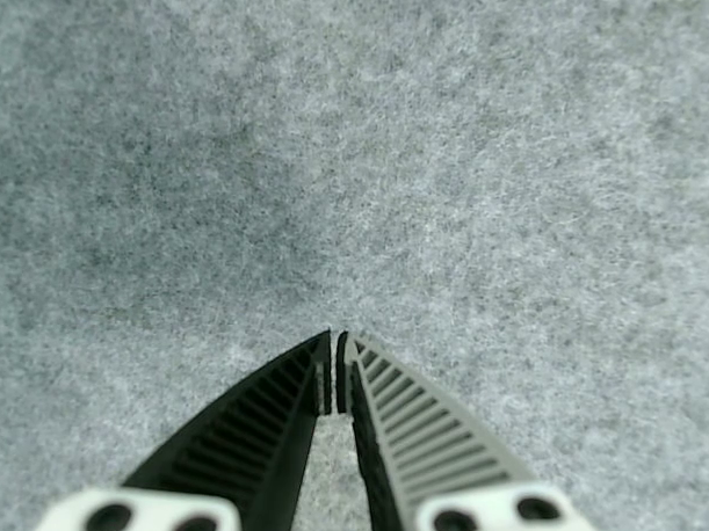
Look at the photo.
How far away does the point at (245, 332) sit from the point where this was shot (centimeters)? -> 13.9cm
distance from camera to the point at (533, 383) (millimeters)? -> 140mm
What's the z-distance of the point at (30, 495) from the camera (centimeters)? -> 14.2cm
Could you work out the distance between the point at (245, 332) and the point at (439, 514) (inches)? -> 3.1in
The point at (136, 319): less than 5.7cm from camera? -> no
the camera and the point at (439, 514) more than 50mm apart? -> yes
